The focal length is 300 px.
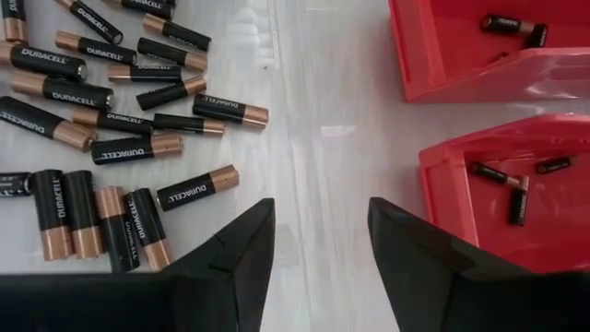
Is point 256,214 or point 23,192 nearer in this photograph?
point 256,214

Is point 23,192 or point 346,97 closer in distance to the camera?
point 23,192

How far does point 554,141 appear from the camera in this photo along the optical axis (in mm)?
183

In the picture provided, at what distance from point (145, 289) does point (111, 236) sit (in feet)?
0.52

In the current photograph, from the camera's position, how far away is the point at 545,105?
288 millimetres

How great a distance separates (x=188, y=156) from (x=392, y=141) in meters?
0.15

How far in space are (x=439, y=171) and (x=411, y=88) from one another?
61 millimetres

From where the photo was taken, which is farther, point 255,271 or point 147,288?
point 255,271

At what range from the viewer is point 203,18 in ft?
0.69

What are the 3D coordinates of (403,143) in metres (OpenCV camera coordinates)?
(0.088, -0.017, 0.238)

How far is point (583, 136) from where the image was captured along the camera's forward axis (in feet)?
0.58

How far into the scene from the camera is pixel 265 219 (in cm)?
8.6

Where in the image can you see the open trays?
(501,152)

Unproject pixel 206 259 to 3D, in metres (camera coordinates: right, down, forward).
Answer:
(-0.019, 0.020, 0.063)

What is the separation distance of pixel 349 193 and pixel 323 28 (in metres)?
0.13

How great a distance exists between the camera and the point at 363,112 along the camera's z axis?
0.23m

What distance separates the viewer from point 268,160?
0.21 metres

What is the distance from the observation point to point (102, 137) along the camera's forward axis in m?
0.18
